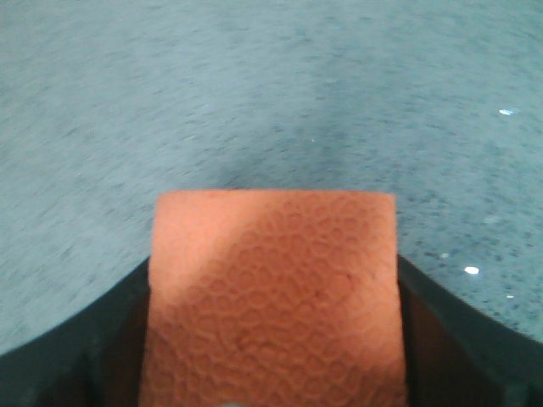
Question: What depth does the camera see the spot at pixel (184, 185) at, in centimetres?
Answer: Roughly 23.2 centimetres.

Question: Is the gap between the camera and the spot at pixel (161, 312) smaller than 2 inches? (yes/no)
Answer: No.

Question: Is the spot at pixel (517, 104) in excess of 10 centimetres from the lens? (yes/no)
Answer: Yes.

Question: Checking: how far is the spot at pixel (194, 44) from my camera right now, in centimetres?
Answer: Roughly 25.6 centimetres.

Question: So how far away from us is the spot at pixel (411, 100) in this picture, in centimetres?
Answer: Roughly 22.7 centimetres.

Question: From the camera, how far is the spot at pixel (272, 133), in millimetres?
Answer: Roughly 234 millimetres.

